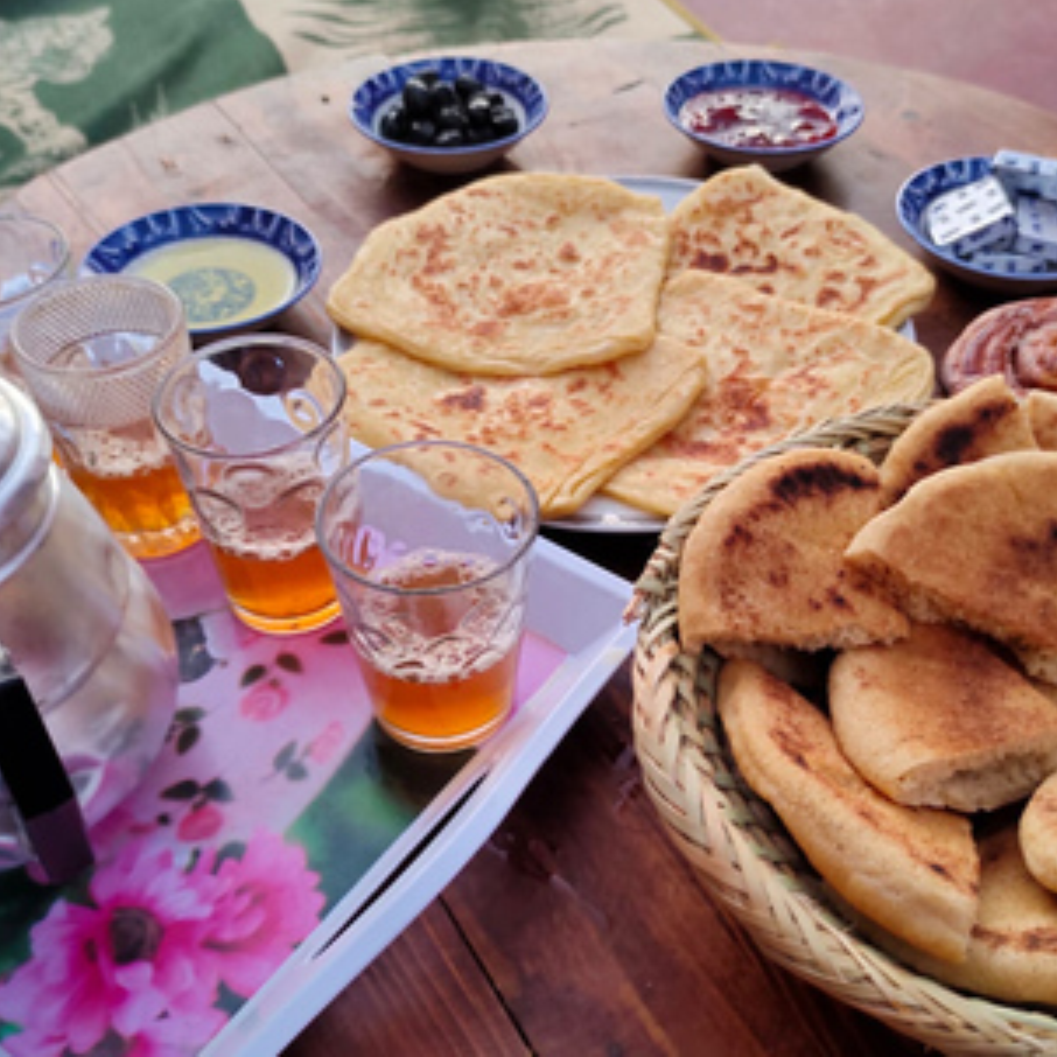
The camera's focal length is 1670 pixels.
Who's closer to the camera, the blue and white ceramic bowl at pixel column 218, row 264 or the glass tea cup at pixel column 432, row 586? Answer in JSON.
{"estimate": "glass tea cup"}
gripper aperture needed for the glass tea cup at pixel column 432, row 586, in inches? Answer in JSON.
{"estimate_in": 2.3}
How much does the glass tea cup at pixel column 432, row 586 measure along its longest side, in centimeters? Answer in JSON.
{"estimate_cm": 9.4}
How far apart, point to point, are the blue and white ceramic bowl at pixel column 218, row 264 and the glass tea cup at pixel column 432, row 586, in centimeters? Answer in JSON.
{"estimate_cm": 22.7}
